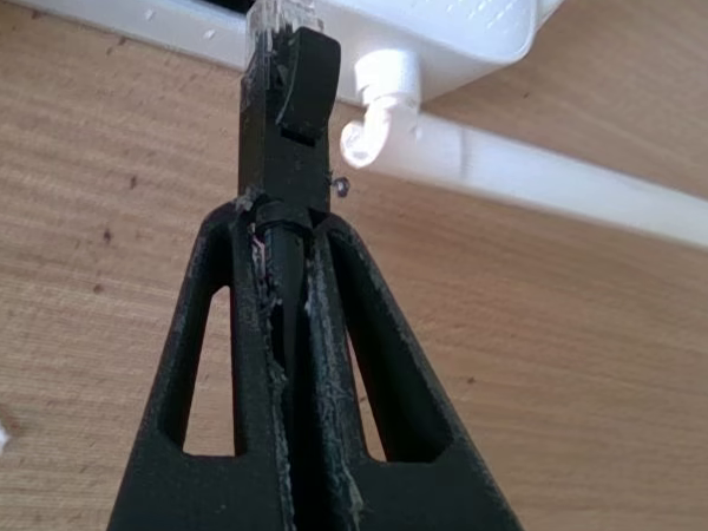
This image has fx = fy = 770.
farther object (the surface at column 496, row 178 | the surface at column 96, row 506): surface at column 496, row 178
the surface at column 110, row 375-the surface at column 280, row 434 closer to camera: surface at column 280, row 434
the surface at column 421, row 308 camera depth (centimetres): 19.4
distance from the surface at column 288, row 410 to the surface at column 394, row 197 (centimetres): 11.1
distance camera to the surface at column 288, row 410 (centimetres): 9.2
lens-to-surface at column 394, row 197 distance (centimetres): 19.6
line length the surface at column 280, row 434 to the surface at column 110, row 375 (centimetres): 5.9
